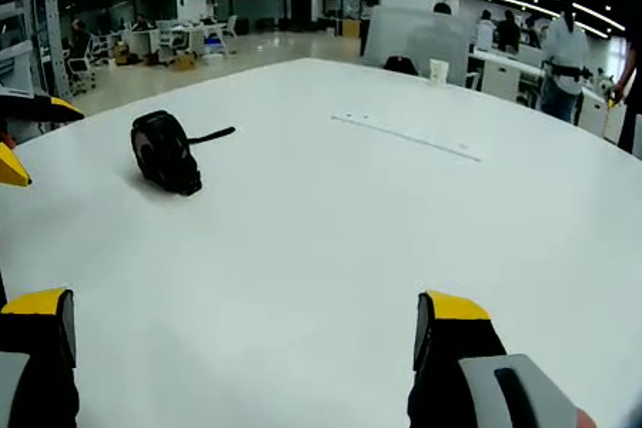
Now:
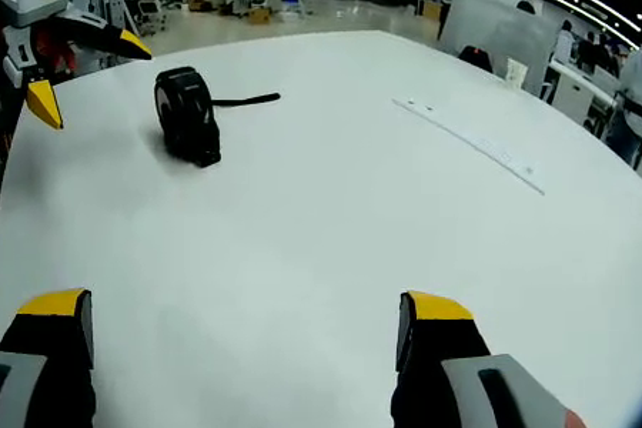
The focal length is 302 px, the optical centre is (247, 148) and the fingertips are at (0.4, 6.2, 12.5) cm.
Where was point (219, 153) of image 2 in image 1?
[200, 182]
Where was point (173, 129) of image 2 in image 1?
[154, 167]
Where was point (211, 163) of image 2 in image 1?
[195, 191]
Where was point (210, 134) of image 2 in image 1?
[189, 167]
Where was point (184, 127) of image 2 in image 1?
[165, 164]
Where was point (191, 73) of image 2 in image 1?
[166, 115]
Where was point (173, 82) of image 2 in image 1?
[151, 125]
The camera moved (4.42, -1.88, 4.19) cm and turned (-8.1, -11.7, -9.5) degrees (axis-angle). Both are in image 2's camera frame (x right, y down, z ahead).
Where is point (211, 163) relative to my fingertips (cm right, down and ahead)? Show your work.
In image 1: (195, 191)
Lens distortion: small
Without the rotation = (195, 191) rotated by (8.1, 11.7, 9.5) degrees = (254, 144)
Shift in x = 254 - 211 = 43 px
Pixels from centre = 254 - 247 = 7 px
Depth = (focal length · move right - pixels from centre · move ahead) / shift = (302 · 4.42 - 7 · 4.19) / 43 = (1334.84 - 29.33) / 43 = 1305.51 / 43 = 30.4 cm
Right of the camera = (x - centre x) · depth / focal length = (211 - 247) · 30.4 / 302 = -3.6 cm
Down from the camera = (y - centre y) · depth / focal length = (163 - 148) · 30.4 / 302 = 1.5 cm
From the fingertips = (right, down, depth) - fingertips = (-3.6, 1.5, 30.4) - (0.4, 6.2, 12.5) = (-4.0, -4.7, 17.9) cm
Is that point where the fingertips would close? no
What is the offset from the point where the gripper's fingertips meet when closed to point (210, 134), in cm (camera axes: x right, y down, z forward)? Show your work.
In image 1: (189, 167)
Lens distortion: small
Without the rotation = (189, 167) rotated by (8.1, 11.7, 9.5) degrees = (252, 120)
Shift in x = 252 - 210 = 42 px
Pixels from centre = 252 - 247 = 5 px
Depth = (focal length · move right - pixels from centre · move ahead) / shift = (302 · 4.42 - 5 · 4.19) / 42 = (1334.84 - 20.95) / 42 = 1313.89 / 42 = 31.3 cm
Right of the camera = (x - centre x) · depth / focal length = (210 - 247) · 31.3 / 302 = -3.8 cm
Down from the camera = (y - centre y) · depth / focal length = (134 - 148) · 31.3 / 302 = -1.5 cm
From the fingertips = (right, down, depth) - fingertips = (-3.8, -1.5, 31.3) - (0.4, 6.2, 12.5) = (-4.2, -7.7, 18.8) cm
Is that point where the fingertips would close? no
